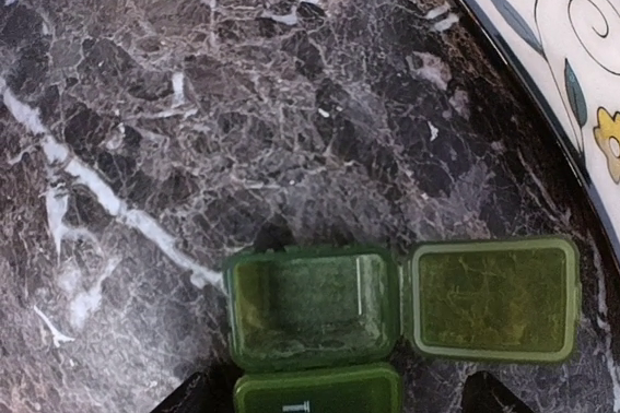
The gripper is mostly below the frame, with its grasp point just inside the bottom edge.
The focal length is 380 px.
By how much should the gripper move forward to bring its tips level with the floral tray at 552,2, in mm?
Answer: 84 mm in the pointing direction.
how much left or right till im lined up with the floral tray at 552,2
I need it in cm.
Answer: I'd say 8.7 cm to the right.
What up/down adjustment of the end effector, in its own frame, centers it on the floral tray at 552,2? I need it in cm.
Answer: Move 11.0 cm up.
